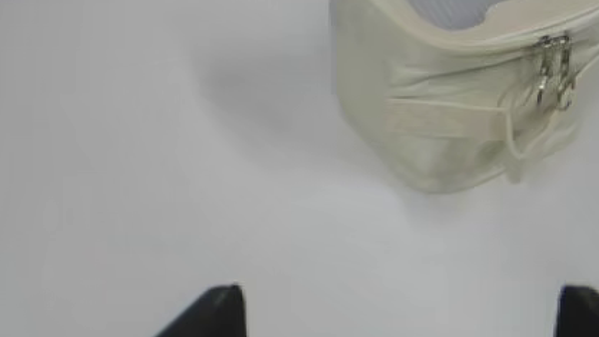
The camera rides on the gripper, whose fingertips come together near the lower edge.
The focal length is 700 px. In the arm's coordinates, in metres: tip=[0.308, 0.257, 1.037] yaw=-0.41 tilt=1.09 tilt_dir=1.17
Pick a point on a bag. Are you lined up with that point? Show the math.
Bag: at (426, 92)
Where the gripper would land if lowered straight down: below the picture
Offset right in the picture ≈ 0.021 m
Offset up in the picture ≈ 0.251 m
Picture right, in the arm's axes = (cos(yaw), sin(yaw)) = (cos(-0.41), sin(-0.41)) = (0.917, -0.399)
Picture up, in the arm's axes = (-sin(yaw), cos(yaw)) = (0.399, 0.917)
Move = offset right × picture right + offset up × picture up = 0.021 × (0.917, -0.399) + 0.251 × (0.399, 0.917) = (0.119, 0.222) m
Goal = tip + move = (0.308, 0.257) + (0.119, 0.222) = (0.427, 0.479) m
Distance to move = √(0.119² + 0.222²) = 0.252 m
Lined up (within 0.02 m)? 0.252 ≥ 0.02, so no
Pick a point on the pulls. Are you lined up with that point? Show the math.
Pulls: at (545, 75)
Where the gripper would land if lowered straight down: below the picture
Offset right in the picture ≈ 0.096 m
Offset up in the picture ≈ 0.270 m
Picture right, in the arm's axes = (cos(yaw), sin(yaw)) = (cos(-0.41), sin(-0.41)) = (0.917, -0.399)
Picture up, in the arm's axes = (-sin(yaw), cos(yaw)) = (0.399, 0.917)
Move = offset right × picture right + offset up × picture up = 0.096 × (0.917, -0.399) + 0.270 × (0.399, 0.917) = (0.196, 0.209) m
Goal = tip + move = (0.308, 0.257) + (0.196, 0.209) = (0.504, 0.466) m
Distance to move = √(0.196² + 0.209²) = 0.287 m
Lined up (within 0.02 m)? 0.287 ≥ 0.02, so no
